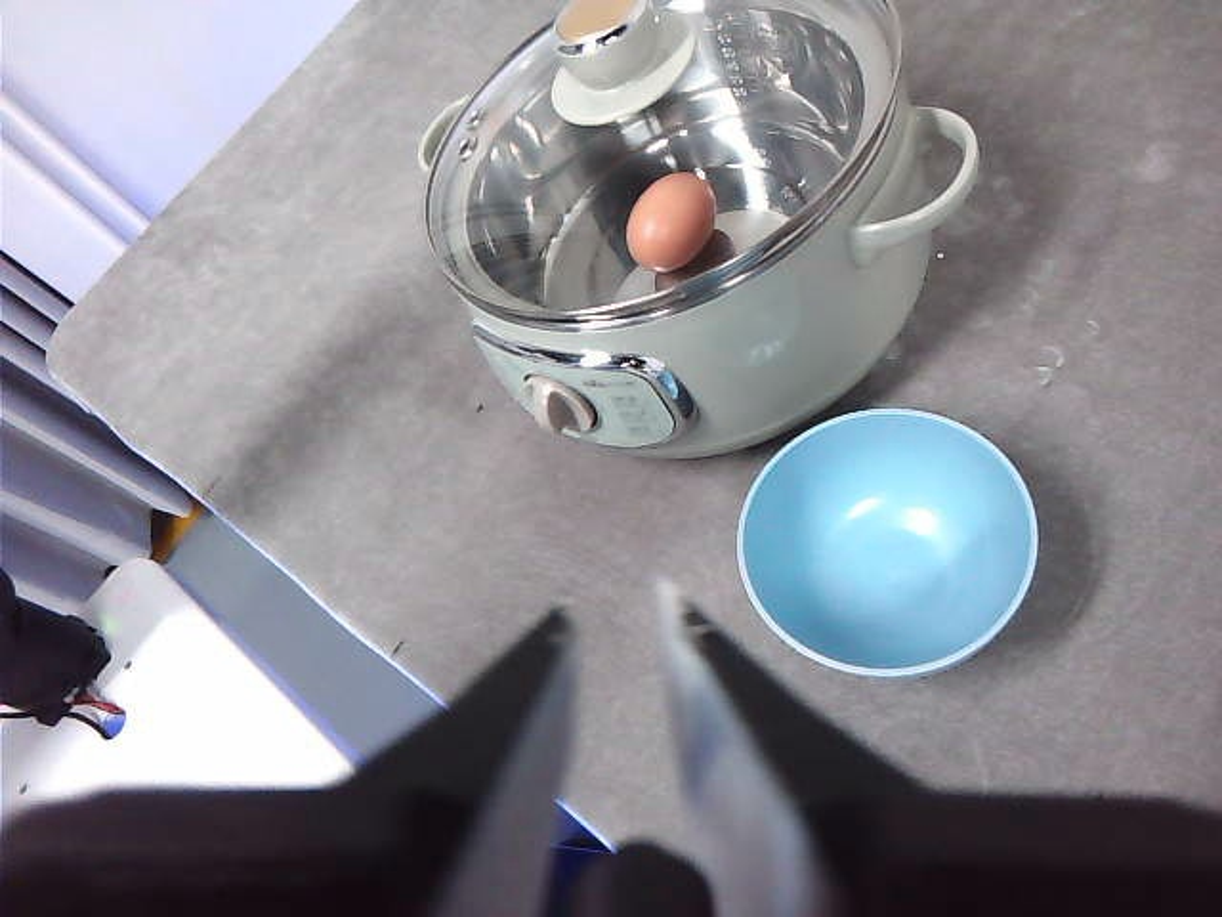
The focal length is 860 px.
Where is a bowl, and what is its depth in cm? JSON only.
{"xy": [888, 533], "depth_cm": 40.4}
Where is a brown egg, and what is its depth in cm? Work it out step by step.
Position in the image: (673, 214)
Edges: (634, 258), (707, 185)
Span in pixels = sqrt((707 - 634)**2 + (258 - 185)**2) = 103 px
Actual span ~ 5.5 cm
Distance = focal length * actual span / span in pixels = 860 * 5.5 / 103 = 45.9 cm
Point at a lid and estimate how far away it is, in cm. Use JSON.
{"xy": [760, 96], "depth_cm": 46.9}
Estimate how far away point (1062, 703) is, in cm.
35.4
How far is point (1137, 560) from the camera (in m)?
0.370
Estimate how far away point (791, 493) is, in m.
0.400
